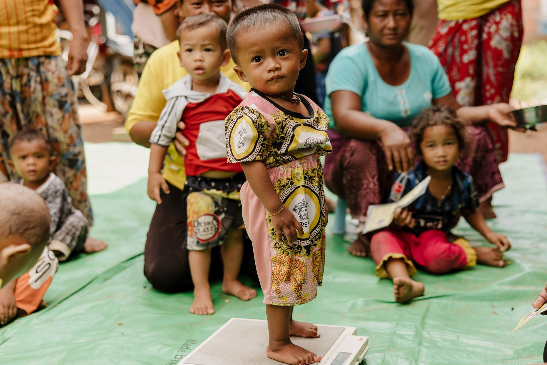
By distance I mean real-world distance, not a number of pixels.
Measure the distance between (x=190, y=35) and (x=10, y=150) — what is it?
1231mm

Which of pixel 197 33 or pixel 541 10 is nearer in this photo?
pixel 197 33

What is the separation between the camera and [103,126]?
894cm

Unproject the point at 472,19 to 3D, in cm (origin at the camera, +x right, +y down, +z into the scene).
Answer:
(115, -94, 350)

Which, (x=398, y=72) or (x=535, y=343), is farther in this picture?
(x=398, y=72)

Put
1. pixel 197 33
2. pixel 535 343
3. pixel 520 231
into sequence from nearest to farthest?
pixel 535 343 < pixel 197 33 < pixel 520 231

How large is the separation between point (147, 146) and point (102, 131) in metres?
5.93

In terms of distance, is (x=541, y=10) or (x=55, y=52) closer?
(x=55, y=52)

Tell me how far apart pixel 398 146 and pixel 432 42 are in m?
1.31

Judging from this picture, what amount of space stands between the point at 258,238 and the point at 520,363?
0.92 metres

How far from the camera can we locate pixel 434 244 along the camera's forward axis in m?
2.82

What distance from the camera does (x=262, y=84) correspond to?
175 cm

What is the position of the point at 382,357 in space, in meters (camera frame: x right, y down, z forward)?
(0.36, 0.58, 1.99)

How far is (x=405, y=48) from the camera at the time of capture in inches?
128

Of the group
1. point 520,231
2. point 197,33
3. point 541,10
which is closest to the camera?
point 197,33

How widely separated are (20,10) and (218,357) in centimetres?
208

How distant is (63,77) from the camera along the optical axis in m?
3.18

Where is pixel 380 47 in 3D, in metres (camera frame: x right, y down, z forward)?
(0.57, -0.72, 3.21)

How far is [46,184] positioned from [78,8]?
0.98 meters

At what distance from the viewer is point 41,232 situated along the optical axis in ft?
4.73

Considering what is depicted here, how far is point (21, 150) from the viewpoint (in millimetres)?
2972

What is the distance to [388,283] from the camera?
2.73 meters

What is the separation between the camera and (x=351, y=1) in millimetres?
8604
